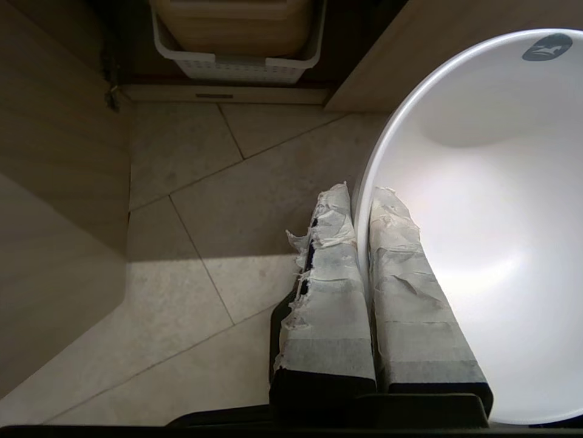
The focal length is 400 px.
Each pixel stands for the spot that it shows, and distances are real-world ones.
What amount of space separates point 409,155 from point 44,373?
101.6 cm

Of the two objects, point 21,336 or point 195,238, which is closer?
point 21,336

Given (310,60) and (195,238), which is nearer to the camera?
(310,60)

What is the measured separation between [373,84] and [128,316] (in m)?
0.71

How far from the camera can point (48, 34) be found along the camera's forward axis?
516mm

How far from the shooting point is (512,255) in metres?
0.14

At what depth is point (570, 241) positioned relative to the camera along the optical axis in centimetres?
13.2

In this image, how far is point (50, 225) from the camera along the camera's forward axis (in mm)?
541

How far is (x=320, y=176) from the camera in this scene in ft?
3.05

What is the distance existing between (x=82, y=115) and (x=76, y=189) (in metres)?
0.11

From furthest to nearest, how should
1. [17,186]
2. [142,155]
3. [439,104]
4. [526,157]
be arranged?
[142,155] > [17,186] > [526,157] > [439,104]

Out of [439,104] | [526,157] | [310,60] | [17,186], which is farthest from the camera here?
[310,60]

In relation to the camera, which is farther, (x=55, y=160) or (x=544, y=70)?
(x=55, y=160)

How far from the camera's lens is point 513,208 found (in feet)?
0.46

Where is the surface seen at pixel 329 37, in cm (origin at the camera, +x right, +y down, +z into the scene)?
(7.4, -35.3, 76.8)

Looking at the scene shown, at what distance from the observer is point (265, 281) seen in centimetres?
92.7

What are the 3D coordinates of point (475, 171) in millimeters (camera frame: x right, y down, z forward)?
(67, -17, 138)

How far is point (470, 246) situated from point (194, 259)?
2.703 ft

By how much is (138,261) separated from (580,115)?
90.5cm

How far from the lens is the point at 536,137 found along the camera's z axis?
0.13 meters

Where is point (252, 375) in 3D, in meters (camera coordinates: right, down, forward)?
(-0.089, 0.365, 0.927)

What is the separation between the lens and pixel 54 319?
0.57 metres

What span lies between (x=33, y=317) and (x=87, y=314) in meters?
0.16
